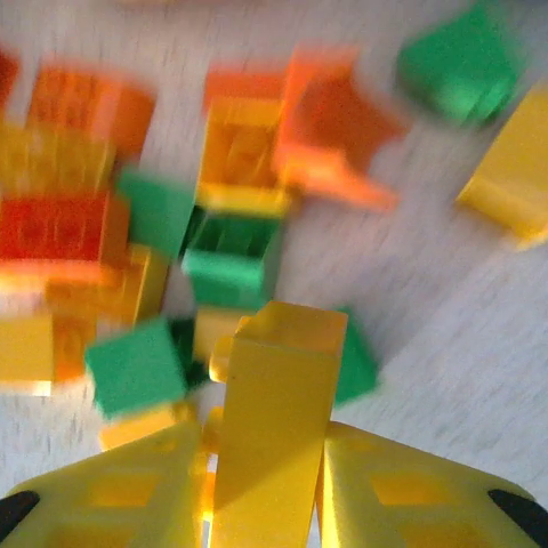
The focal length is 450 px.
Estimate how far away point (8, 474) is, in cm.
22.7
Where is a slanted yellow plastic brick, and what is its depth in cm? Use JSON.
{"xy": [285, 353], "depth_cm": 7.6}
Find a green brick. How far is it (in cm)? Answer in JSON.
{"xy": [460, 69], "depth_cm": 14.7}
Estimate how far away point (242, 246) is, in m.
0.18
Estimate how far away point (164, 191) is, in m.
0.19
